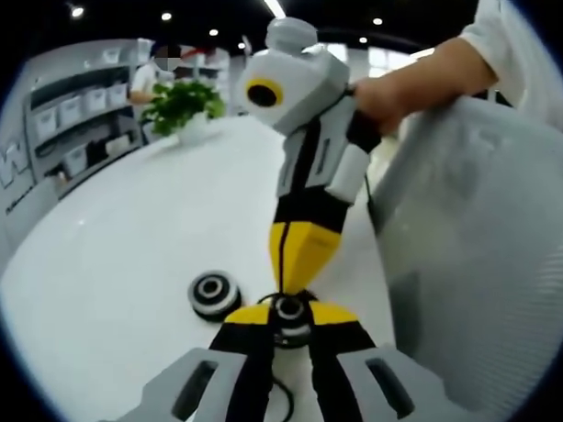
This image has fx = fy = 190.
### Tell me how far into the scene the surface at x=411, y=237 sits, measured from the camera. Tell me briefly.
Roughly 18.4 centimetres.

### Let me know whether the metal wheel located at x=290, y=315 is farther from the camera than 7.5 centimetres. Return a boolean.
true

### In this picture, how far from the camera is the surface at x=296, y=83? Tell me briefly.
10.7 centimetres from the camera.

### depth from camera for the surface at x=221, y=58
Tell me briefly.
319.6 centimetres.

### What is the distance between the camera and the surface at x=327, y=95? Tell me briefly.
Roughly 11.1 centimetres from the viewpoint.

